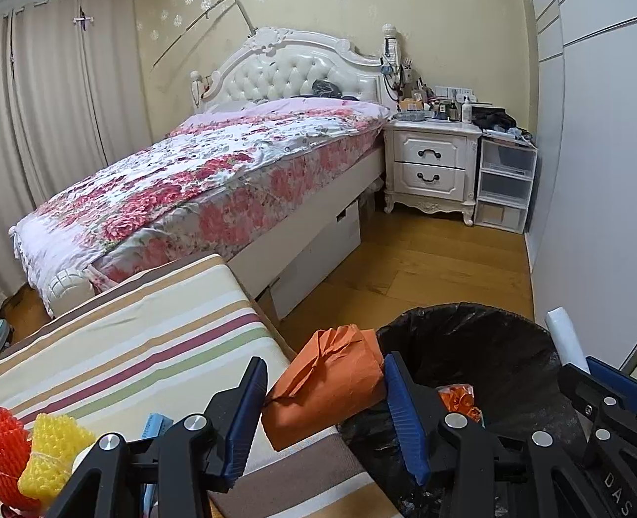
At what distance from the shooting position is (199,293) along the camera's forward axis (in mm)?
285

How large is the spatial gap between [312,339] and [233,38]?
2.842 meters

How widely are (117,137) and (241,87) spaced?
4.432 ft

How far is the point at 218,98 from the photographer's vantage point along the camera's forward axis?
7.703 feet

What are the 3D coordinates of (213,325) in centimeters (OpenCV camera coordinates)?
(-9.0, 5.5, 24.3)

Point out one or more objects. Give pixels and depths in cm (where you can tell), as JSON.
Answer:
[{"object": "shiny orange scrap", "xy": [459, 397], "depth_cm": 30.7}, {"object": "white wrapper", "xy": [565, 337], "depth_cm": 12.5}, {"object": "yellow foam net", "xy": [54, 456]}, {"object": "striped cushion", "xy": [123, 352], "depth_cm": 22.7}, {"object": "white nightstand", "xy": [434, 168], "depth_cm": 153.5}, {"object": "black liner", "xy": [493, 352], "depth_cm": 31.7}]

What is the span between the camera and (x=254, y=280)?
0.892m

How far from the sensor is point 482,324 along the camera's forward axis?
1.044ft

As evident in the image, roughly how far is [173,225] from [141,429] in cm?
51.2

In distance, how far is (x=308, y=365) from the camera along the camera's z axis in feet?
0.355

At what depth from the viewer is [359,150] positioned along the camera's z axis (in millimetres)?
1364

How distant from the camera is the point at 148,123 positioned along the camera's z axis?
2617mm

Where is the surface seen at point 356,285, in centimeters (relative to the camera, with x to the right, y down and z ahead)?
(16.0, 11.1, 128.7)

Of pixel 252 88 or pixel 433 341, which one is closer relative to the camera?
pixel 433 341

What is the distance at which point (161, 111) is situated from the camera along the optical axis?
271.5 cm

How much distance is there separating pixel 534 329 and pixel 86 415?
459 mm

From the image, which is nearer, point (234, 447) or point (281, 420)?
point (234, 447)

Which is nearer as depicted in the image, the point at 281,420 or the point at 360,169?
the point at 281,420
